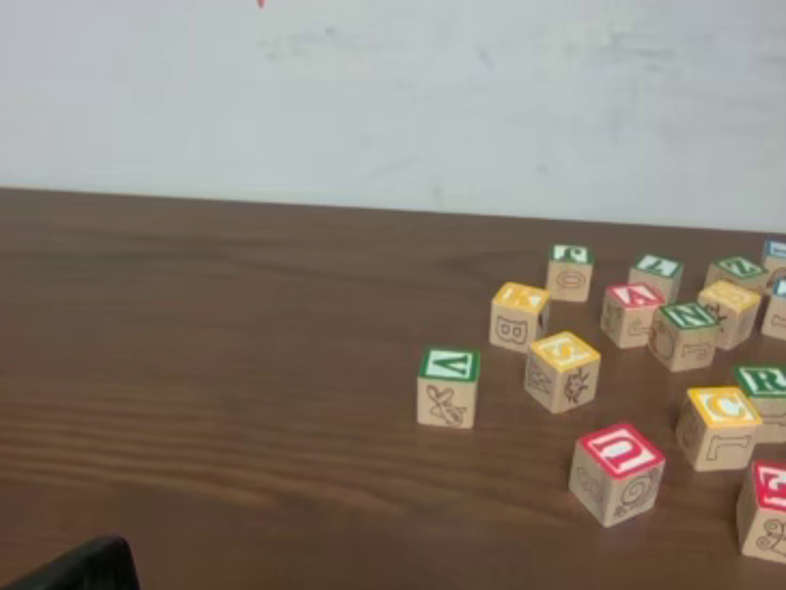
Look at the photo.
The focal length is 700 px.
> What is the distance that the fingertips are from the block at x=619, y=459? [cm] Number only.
23.0
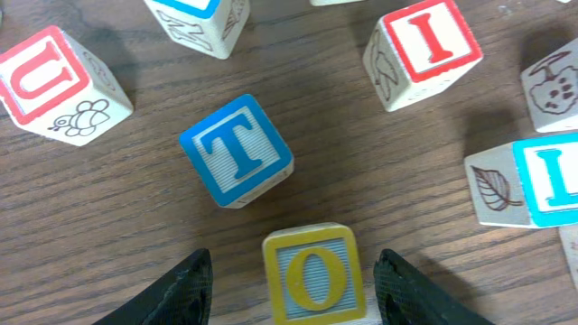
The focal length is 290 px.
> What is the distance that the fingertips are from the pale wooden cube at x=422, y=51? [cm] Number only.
8.7
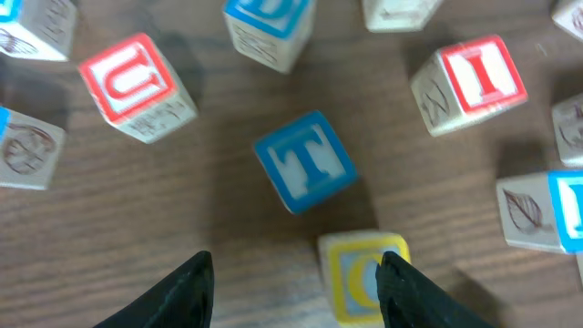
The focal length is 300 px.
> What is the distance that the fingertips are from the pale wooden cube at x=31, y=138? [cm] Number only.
12.1
